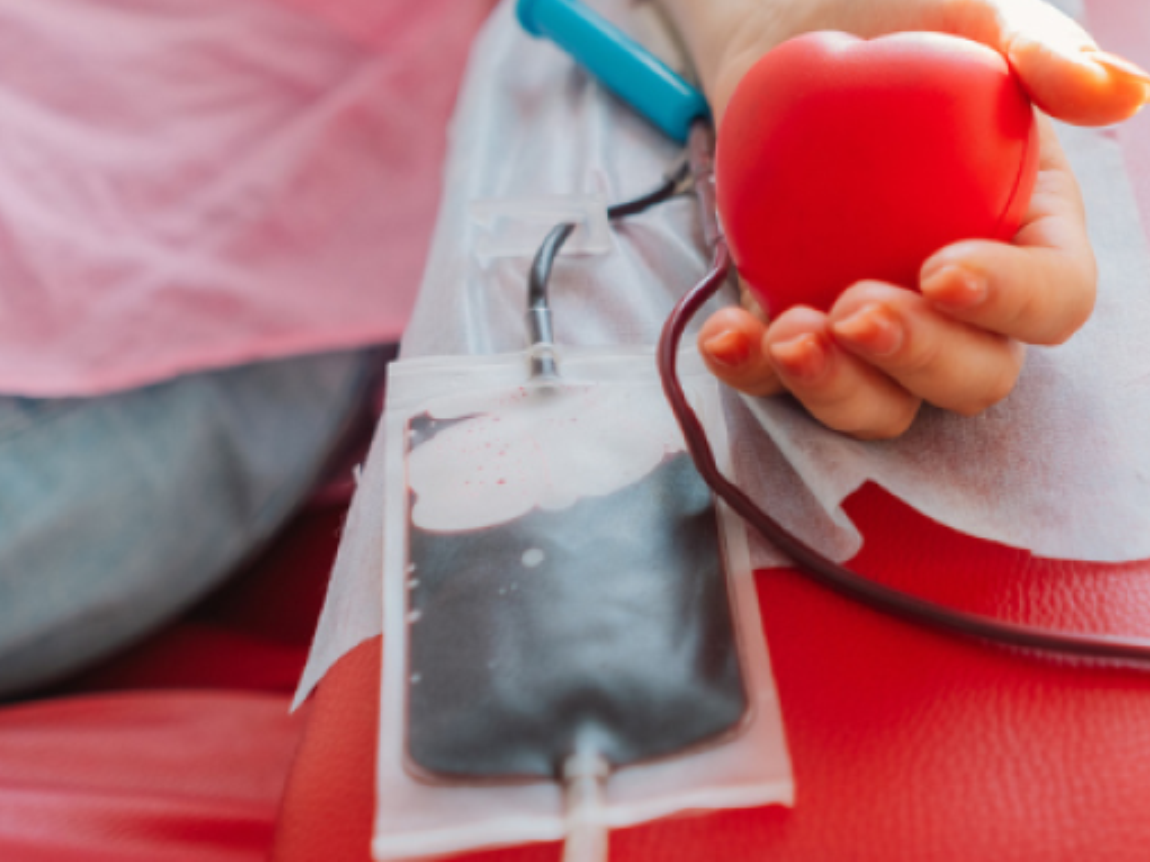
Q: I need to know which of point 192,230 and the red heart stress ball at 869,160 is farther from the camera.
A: My answer is point 192,230.
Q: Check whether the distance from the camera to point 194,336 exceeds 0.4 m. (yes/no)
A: yes
